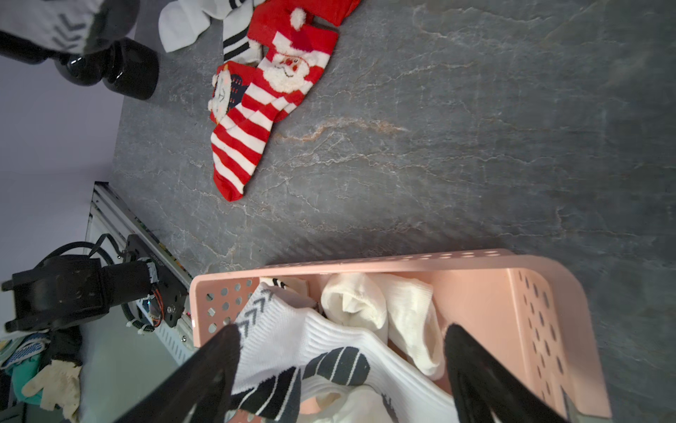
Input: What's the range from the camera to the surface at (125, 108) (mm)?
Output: 491 millimeters.
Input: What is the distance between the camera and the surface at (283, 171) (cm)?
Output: 29.1 centimeters.
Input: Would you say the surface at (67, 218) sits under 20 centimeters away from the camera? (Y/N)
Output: N.
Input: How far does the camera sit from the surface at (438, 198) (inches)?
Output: 8.2 inches.
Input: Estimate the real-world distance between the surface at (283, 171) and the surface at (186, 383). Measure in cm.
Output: 24.0 centimeters.
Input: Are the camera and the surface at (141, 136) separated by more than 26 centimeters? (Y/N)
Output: Y.
